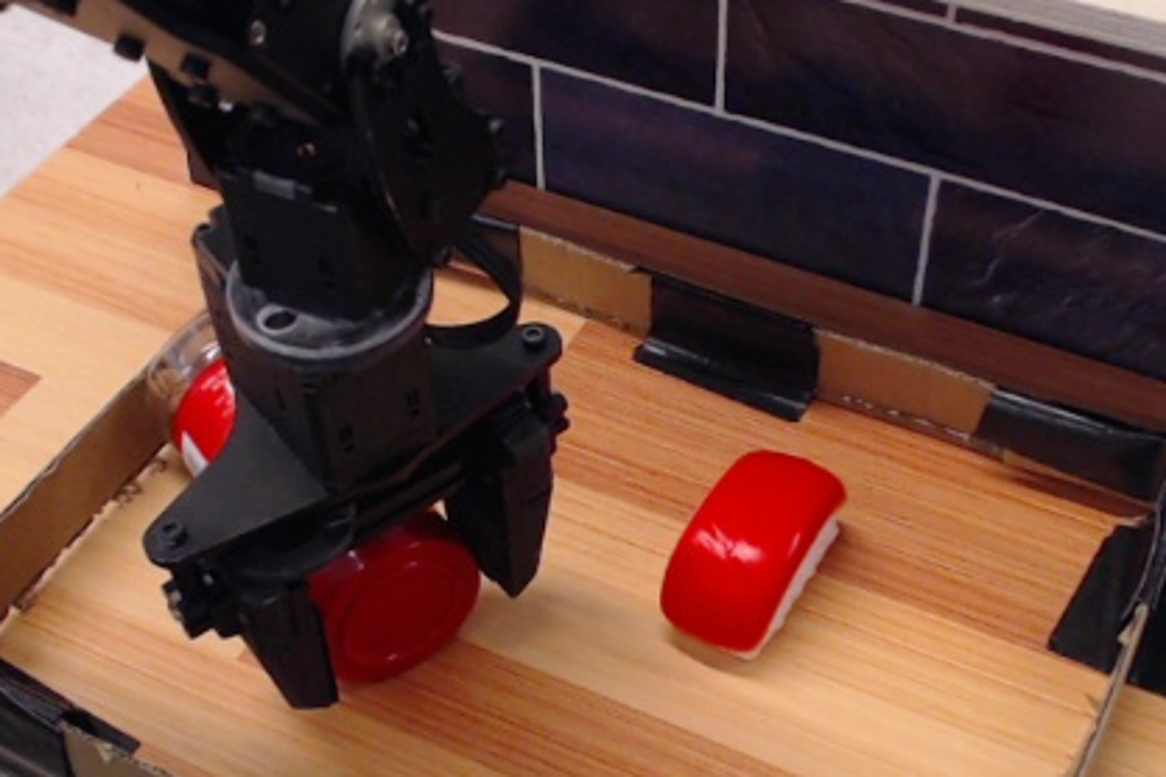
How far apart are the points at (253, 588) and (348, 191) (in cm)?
9.9
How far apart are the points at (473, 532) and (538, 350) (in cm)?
5.8
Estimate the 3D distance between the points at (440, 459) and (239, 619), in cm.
5.7
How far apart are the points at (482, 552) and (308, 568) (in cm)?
5.9
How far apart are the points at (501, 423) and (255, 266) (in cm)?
8.2
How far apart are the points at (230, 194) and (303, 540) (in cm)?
8.9
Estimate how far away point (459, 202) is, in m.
0.324
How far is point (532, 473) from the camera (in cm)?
38.9
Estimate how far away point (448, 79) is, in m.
0.304
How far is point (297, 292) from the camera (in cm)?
32.3
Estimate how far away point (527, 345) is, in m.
0.384
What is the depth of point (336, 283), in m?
0.316
